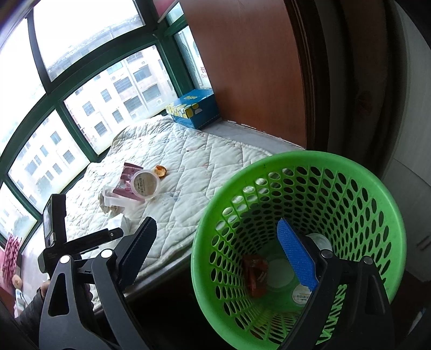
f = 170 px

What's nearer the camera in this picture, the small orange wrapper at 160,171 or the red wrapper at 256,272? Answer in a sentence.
It's the red wrapper.
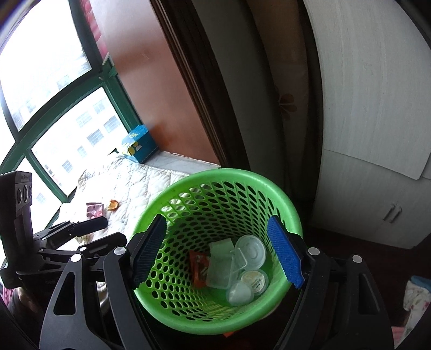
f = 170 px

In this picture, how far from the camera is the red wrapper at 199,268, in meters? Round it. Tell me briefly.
Around 0.35 meters.
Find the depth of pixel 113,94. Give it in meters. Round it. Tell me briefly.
Somewhere near 0.73 meters.
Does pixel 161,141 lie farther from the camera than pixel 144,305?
yes
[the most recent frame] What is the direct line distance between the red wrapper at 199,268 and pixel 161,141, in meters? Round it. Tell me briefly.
About 0.41 meters, straight-line.
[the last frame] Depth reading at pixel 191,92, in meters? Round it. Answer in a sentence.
It's about 0.29 meters away.
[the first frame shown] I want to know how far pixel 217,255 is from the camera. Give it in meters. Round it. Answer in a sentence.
The camera is 0.20 meters from pixel 217,255.
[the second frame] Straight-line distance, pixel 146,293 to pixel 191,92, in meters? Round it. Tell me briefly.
Roughly 0.35 meters.
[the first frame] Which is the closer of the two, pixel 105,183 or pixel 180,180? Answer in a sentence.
It's pixel 180,180.
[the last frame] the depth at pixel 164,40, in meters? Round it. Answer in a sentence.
It's about 0.22 meters away.
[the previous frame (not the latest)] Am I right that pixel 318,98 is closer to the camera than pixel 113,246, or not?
yes
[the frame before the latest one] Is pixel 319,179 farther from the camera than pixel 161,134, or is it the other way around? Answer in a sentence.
Pixel 161,134 is the more distant one.
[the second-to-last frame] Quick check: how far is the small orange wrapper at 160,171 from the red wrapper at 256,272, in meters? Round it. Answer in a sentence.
I'd say 0.32 meters.
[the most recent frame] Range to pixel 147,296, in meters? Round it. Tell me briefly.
Close to 0.17 meters.
